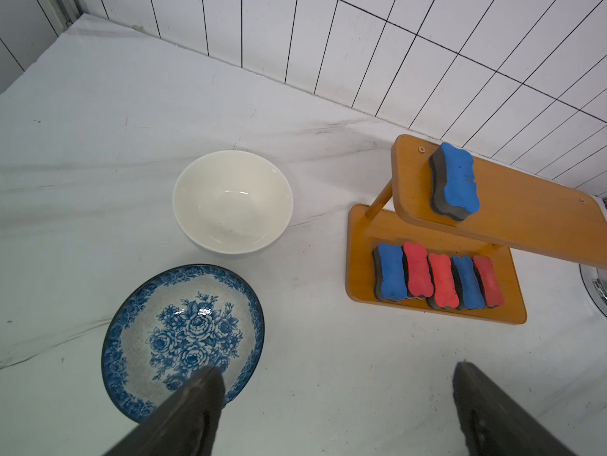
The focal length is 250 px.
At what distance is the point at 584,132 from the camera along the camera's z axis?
0.454m

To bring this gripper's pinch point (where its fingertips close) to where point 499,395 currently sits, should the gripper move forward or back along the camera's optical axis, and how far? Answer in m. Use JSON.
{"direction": "back", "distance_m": 0.028}

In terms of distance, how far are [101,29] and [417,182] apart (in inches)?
19.75

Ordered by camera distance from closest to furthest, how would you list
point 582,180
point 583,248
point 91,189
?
1. point 583,248
2. point 91,189
3. point 582,180

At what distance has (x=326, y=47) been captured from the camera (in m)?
0.419

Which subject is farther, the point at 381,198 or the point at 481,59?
the point at 481,59

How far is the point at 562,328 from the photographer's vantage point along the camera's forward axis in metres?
0.372

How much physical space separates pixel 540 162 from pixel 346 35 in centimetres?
51.0

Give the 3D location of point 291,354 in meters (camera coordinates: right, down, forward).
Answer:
(-0.011, 0.130, 0.282)

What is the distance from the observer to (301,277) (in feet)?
1.052

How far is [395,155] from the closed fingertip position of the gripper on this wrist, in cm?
20.8

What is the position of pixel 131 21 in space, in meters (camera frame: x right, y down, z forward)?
(-0.271, -0.309, 0.442)

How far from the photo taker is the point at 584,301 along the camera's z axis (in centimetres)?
40.5

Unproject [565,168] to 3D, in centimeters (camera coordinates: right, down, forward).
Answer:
(60.5, -13.0, 52.6)

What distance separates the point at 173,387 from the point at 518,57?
620 mm

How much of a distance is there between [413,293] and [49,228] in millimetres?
404

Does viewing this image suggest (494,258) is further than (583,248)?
Yes

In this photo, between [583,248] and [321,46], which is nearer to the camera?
[583,248]

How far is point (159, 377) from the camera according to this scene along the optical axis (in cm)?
23.9

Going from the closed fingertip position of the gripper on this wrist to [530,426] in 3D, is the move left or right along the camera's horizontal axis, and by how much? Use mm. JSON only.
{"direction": "right", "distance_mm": 46}

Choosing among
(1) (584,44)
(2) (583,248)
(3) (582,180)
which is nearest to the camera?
(2) (583,248)

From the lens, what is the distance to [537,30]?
345 millimetres

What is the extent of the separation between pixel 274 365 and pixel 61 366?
0.183 meters

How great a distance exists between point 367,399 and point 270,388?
0.354 feet

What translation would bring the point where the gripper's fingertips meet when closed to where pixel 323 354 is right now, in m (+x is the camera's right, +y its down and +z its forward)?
(0.014, 0.083, 0.194)

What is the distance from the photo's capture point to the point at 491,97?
1.429 ft

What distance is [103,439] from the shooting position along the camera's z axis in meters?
0.230
